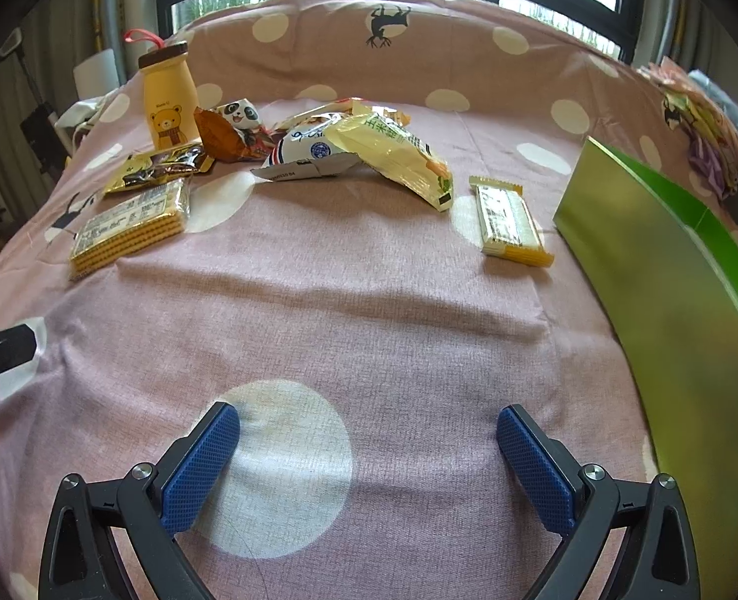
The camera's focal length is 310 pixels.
- The surface at (604, 375) is how far from the camera?
Options: 11.3 cm | 7.7 cm
- 11.3 cm
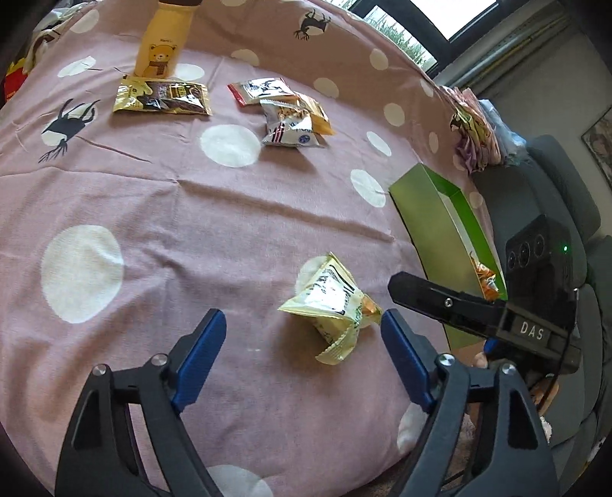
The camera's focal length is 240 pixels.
- The surface at (256, 52) is how far from the camera?
Options: 77.0 cm | 36.5 cm
- 36.5 cm
